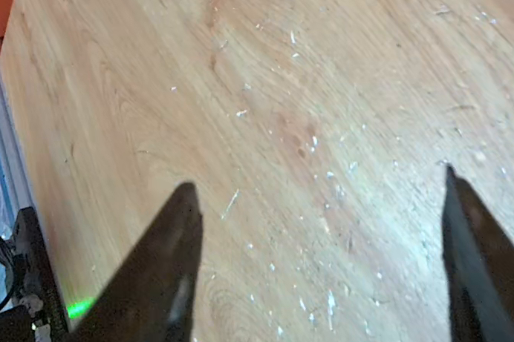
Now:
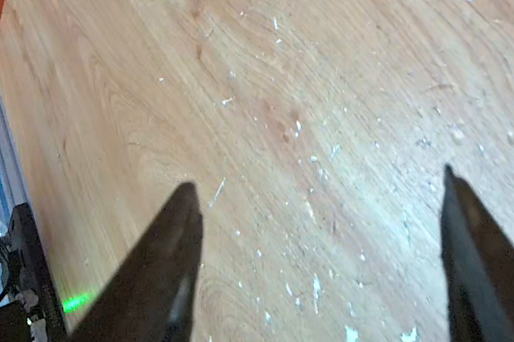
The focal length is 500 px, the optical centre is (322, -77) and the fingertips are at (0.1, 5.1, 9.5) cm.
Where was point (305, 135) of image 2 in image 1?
[322, 150]
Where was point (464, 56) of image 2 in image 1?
[487, 77]
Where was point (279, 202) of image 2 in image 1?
[294, 217]
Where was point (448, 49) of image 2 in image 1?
[470, 70]
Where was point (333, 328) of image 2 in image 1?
out of view
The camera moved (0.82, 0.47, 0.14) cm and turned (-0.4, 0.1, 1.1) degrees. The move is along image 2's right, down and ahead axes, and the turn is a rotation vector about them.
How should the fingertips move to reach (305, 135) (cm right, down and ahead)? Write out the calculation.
Match in image 1: (322, 150)
Lens distortion: small
Without the rotation = (322, 150) rotated by (0.4, -0.1, -1.1) degrees = (325, 146)
Disparity in x = 325 - 305 = 20 px
Pixels from centre = 325 - 322 = 3 px
Depth = (focal length × move right - pixels from centre × move ahead) / disparity = (500 × 0.82 - 3 × 0.14) / 20 = (410 - 0.42) / 20 = 409.58 / 20 = 20.5 cm
Right of the camera ≈ -0.7 cm
Down from the camera ≈ 8.1 cm
From the fingertips = (right, down, depth) - fingertips = (-0.7, 8.1, 20.5) - (0.1, 5.1, 9.5) = (-0.8, 3.0, 11.0) cm
Is that point where the fingertips would close? no
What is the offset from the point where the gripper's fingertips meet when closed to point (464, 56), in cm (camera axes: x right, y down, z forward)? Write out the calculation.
Match in image 1: (487, 77)
Lens distortion: small
Without the rotation = (487, 77) rotated by (0.4, -0.1, -1.1) degrees = (489, 70)
Disparity in x = 489 - 464 = 25 px
Pixels from centre = 489 - 322 = 167 px
Depth = (focal length × move right - pixels from centre × move ahead) / disparity = (500 × 0.82 - 167 × 0.14) / 25 = (410 - 23.38) / 25 = 386.62 / 25 = 15.5 cm
Right of the camera ≈ 4.4 cm
Down from the camera ≈ 3.8 cm
From the fingertips = (right, down, depth) - fingertips = (4.4, 3.8, 15.5) - (0.1, 5.1, 9.5) = (4.3, -1.3, 6.0) cm
Is that point where the fingertips would close? no
